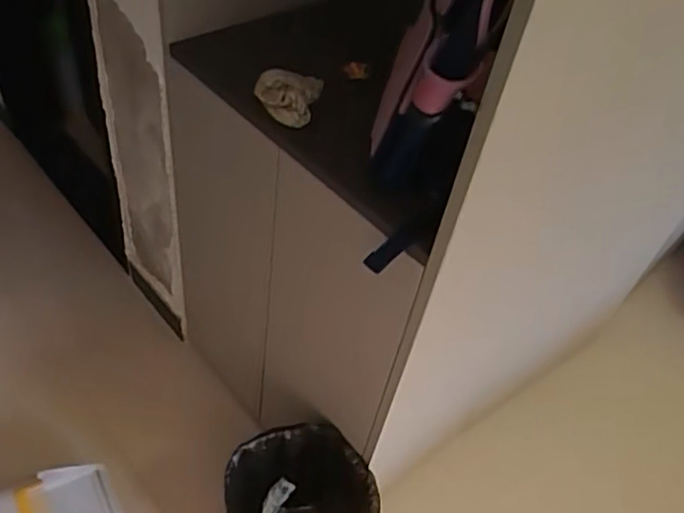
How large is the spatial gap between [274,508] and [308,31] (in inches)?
32.56

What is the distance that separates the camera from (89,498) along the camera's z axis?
115.5 centimetres

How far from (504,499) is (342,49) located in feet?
3.008

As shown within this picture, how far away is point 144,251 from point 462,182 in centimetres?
100.1

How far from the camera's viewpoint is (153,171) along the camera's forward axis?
125.8 cm

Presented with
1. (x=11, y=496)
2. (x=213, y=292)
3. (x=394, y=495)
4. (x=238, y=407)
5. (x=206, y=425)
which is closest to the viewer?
(x=11, y=496)

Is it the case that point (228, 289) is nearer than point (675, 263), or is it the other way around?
point (228, 289)

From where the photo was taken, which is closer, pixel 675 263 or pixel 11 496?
pixel 11 496

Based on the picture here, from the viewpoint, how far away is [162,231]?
1359mm

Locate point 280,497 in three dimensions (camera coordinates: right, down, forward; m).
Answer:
(-0.112, 0.432, 1.128)

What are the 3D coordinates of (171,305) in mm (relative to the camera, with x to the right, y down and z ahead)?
(-405, 116, 1485)

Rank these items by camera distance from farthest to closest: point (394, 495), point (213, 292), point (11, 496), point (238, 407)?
1. point (238, 407)
2. point (213, 292)
3. point (394, 495)
4. point (11, 496)

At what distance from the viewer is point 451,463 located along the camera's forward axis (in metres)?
1.306

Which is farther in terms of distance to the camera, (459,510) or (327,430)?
(459,510)

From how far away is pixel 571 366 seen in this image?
1505 mm

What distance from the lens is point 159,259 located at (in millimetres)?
1414

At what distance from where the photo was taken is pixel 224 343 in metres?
1.482

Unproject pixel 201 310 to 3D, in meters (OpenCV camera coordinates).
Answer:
(-0.324, 0.124, 1.448)

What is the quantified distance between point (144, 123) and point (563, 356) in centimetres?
107.0

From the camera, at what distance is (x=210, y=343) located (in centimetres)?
151.0

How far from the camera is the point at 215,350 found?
1517mm

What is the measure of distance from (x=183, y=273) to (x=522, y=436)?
0.808m

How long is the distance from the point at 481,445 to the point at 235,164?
0.780 m
